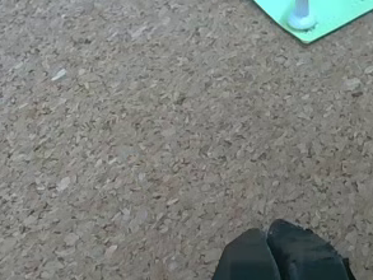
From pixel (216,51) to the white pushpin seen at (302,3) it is 2.7 cm.
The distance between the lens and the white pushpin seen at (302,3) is 14.1 cm.
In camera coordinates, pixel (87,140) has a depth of 12.8 cm.
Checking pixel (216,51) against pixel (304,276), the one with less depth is pixel (304,276).
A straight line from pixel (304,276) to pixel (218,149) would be 5.3 cm long.
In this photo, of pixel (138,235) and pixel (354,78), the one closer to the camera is pixel (138,235).
